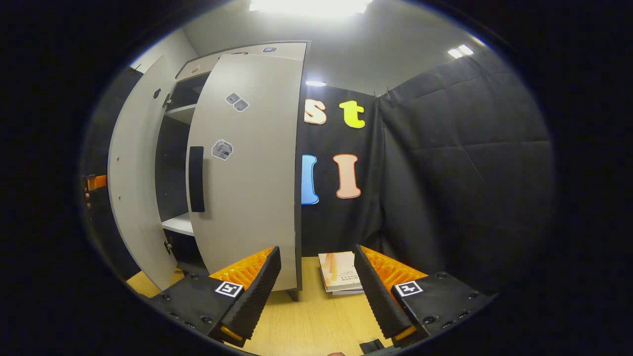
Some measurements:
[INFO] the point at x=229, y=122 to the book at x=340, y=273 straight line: 0.703 m
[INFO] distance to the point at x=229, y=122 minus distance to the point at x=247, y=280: 0.195 m
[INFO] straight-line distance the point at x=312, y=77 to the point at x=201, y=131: 1.254 m
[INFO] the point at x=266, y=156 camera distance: 0.315 m
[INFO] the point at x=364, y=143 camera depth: 1.046 m
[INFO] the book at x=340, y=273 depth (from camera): 0.557 m
